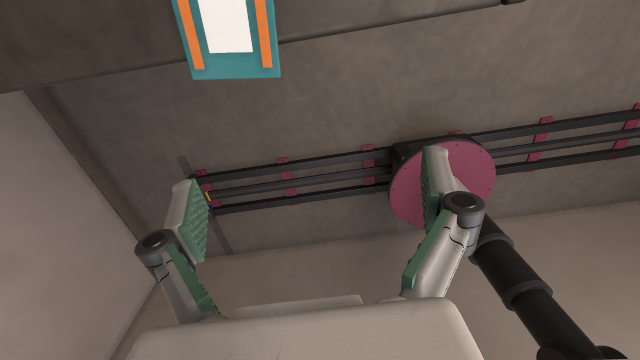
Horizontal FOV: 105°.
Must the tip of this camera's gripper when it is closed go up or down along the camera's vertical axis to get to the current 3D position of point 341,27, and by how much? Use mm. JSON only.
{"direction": "up", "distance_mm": 208}

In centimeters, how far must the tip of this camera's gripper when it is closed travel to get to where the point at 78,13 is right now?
40.9

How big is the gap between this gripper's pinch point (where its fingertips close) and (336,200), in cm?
132.0

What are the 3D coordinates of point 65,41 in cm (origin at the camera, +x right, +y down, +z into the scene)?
(-34.6, -18.8, 33.8)

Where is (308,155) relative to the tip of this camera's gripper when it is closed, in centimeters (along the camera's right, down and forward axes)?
(-5.4, -12.8, 114.9)

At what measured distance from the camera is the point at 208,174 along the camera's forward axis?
4.362 ft

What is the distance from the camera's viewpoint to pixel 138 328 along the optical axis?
1.329 metres

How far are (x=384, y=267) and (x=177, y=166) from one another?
4.136ft

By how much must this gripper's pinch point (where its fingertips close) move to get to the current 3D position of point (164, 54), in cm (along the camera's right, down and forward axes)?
(-21.3, -17.6, 19.2)

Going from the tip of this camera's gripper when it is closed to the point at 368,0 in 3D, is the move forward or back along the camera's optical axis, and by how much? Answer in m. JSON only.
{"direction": "forward", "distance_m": 0.167}

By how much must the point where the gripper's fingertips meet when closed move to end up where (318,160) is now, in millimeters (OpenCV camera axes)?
(-1, -99, 1121)

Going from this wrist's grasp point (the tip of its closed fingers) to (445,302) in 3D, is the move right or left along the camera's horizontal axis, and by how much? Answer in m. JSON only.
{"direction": "right", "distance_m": 0.035}

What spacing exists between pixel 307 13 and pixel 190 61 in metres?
0.176

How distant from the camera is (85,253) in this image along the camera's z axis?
117.4 centimetres

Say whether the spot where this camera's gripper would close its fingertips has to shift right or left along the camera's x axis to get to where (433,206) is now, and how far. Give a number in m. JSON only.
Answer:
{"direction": "right", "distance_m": 0.058}

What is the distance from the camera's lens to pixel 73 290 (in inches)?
43.29

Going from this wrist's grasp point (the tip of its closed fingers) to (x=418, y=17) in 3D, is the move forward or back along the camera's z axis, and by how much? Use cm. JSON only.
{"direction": "forward", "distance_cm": 18.2}

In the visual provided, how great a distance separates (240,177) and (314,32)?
1.076 meters

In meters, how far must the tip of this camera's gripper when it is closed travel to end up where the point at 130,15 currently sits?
0.364

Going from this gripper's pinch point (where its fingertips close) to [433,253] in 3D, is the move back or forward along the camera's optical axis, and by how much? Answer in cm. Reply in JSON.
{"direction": "back", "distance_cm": 7.5}
